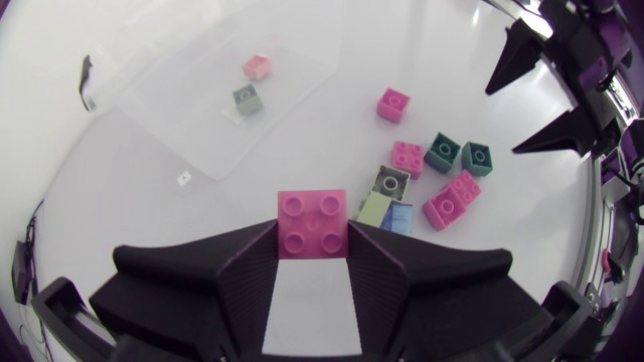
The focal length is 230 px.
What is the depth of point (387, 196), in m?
0.201
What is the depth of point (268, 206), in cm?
22.4
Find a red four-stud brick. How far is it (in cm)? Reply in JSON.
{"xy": [313, 223], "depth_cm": 10.1}
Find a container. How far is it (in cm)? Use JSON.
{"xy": [191, 111], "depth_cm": 15.5}
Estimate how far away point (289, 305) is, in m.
0.176
